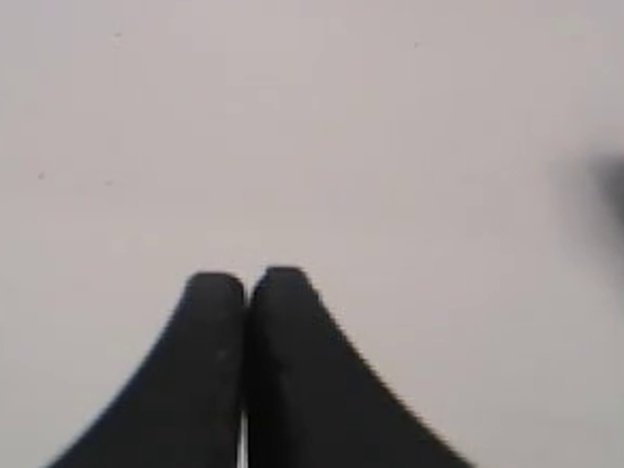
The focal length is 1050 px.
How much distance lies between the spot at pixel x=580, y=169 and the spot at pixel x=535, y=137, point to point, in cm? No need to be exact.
Roughly 3 cm.
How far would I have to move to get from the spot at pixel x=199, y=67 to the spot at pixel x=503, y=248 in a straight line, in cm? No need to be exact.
Roughly 19 cm.
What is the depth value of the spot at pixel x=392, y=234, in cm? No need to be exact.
Roughly 45 cm.
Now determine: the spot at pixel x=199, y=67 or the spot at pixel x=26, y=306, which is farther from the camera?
The spot at pixel x=199, y=67.
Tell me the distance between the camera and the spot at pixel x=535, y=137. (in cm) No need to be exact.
Roughly 51 cm.
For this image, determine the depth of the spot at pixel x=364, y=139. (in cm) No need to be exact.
Roughly 50 cm.
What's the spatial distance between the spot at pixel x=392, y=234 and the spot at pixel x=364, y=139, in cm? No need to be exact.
Roughly 7 cm.
